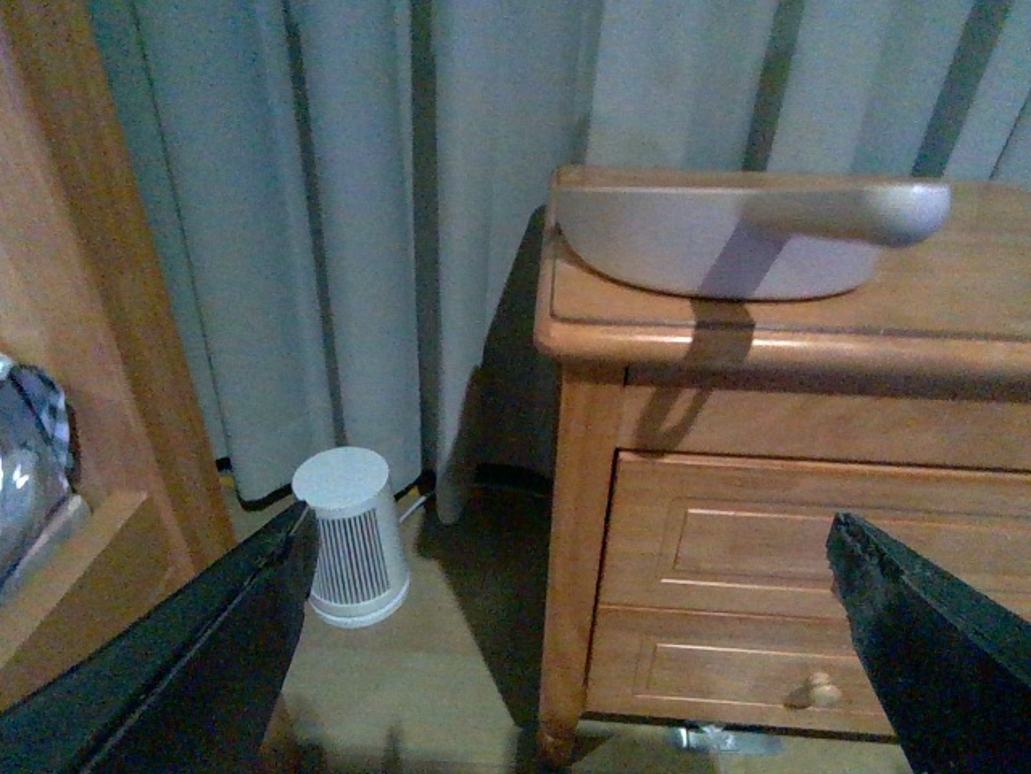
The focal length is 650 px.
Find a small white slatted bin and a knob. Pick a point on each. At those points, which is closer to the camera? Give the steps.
Small white slatted bin: at (353, 534), depth ~ 72.2 cm
Knob: at (820, 694), depth ~ 51.6 cm
Compare the depths: 51.6 < 72.2
Answer: knob
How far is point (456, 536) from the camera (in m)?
0.931
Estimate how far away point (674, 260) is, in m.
0.374
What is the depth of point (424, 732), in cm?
65.7
